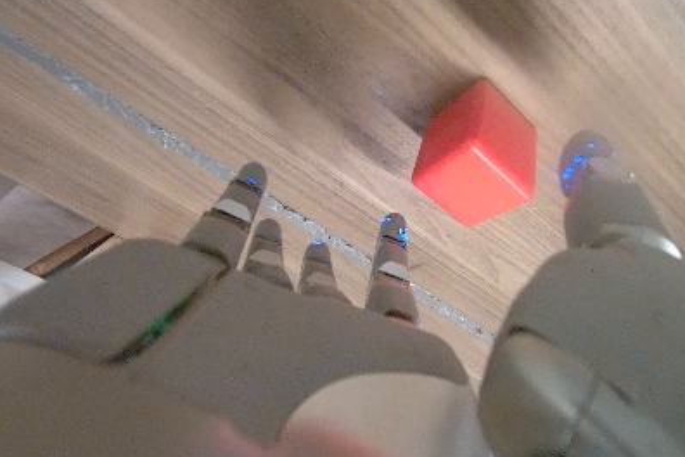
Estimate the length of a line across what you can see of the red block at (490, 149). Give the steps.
True size: about 5.6 cm
Opposite edges: (435, 201), (525, 117)
Size in the image = sqrt((525 - 435)^2 + (201 - 117)^2) = 123 px
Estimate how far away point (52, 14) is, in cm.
22.0
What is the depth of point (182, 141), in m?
0.278
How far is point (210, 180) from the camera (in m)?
0.308
